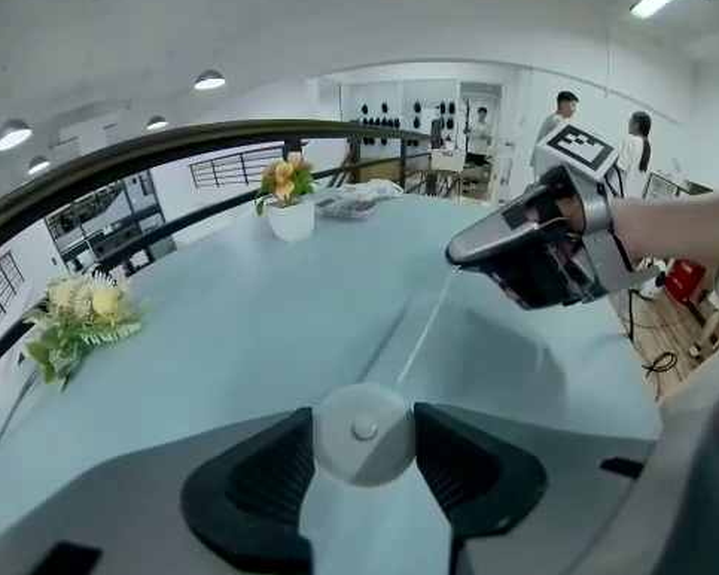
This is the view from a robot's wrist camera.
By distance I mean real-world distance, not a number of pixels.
Prompt: What's the spatial distance between pixel (289,218) and pixel (331,374)? No need to be exact.
Response: 286 mm

Prompt: Check whether the camera can see a thin pale tape. (yes/no)
Response: yes

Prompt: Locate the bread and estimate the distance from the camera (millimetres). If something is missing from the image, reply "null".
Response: null

